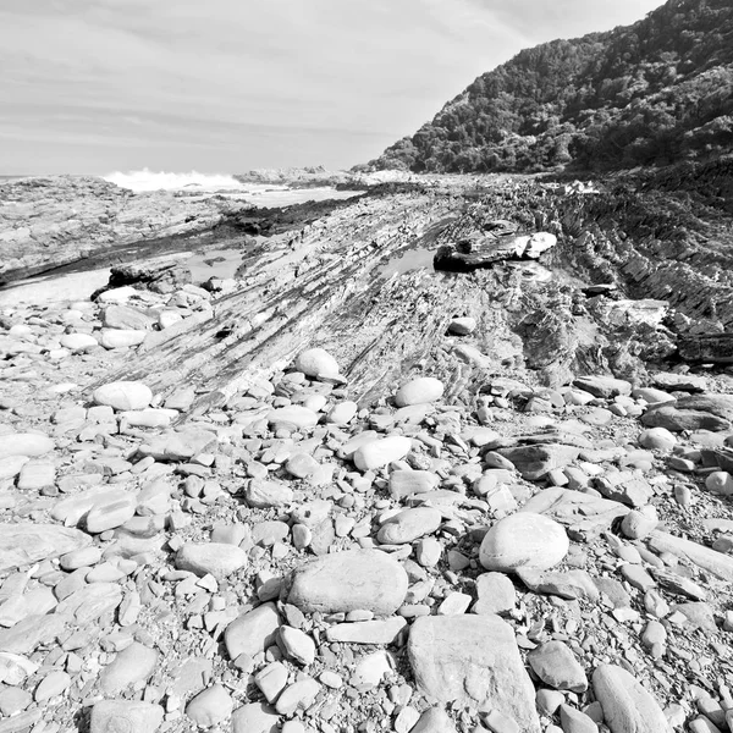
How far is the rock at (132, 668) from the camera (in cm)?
227.1
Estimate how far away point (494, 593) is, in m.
2.50
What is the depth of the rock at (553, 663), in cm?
210.4
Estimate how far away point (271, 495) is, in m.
3.49
